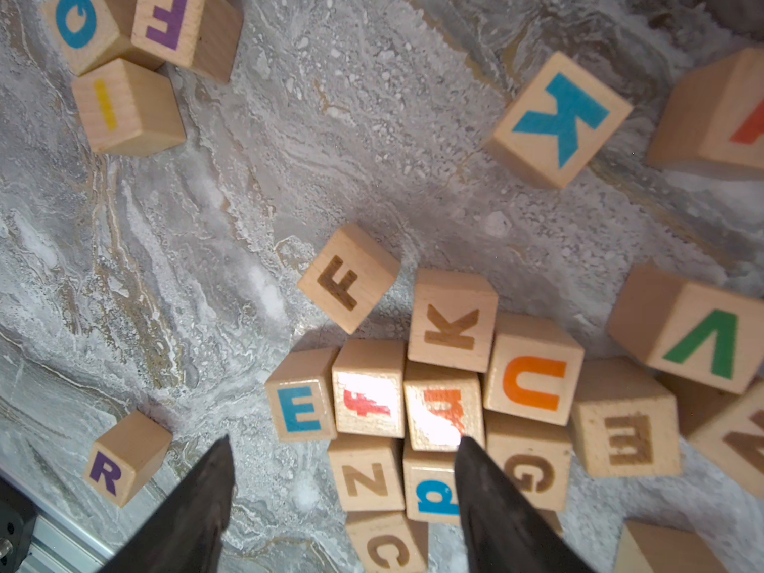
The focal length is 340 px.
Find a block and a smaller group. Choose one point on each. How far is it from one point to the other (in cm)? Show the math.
Block: at (694, 329), depth ~ 11.1 cm
Smaller group: at (492, 376), depth ~ 12.9 cm
Difference across the image ~ 6.1 cm
Depth difference = 12.9 - 11.1 = 1.8 cm
Distance = sqrt(difference across the image**2 + depth difference**2) = sqrt(6.1**2 + 1.8**2) = 6.4 cm
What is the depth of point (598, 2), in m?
0.124
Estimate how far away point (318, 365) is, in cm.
15.5
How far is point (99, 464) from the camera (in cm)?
19.0
